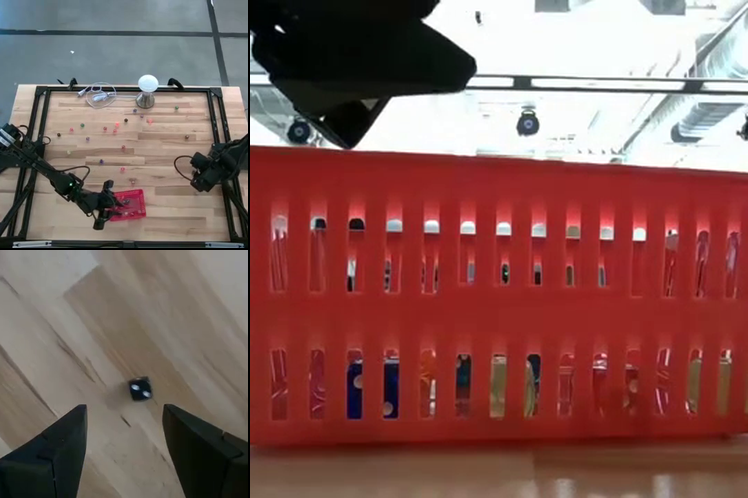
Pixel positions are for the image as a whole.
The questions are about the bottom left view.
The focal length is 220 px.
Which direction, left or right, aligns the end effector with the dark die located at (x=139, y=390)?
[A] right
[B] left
[A]
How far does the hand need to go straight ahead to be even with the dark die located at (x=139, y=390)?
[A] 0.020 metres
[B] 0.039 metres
[B]
